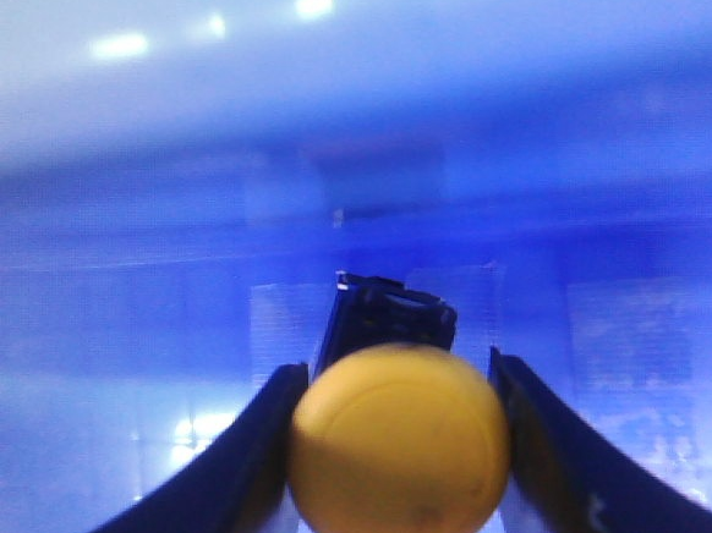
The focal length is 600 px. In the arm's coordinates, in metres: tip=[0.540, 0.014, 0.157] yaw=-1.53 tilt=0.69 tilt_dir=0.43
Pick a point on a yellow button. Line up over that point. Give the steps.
Yellow button: pixel (400, 444)
Where the gripper would land: (403, 407)
Error right in the picture ≈ 0.007 m
Error up in the picture ≈ -0.005 m
Picture right, in the arm's axes = (cos(yaw), sin(yaw)) = (cos(-1.53), sin(-1.53)) = (0.041, -0.999)
Picture up, in the arm's axes = (-sin(yaw), cos(yaw)) = (0.999, 0.041)
Move = error right × picture right + error up × picture up = 0.007 × (0.041, -0.999) + (-0.005) × (0.999, 0.041) = (-0.005, -0.007) m
Target = tip + move = (0.540, 0.014) + (-0.005, -0.007) = (0.535, 0.007) m
Distance to move = √((-0.005)² + (-0.007)²) = 0.009 m
Lined up to begin with (within 0.02 m)? 0.009 < 0.02, so yes
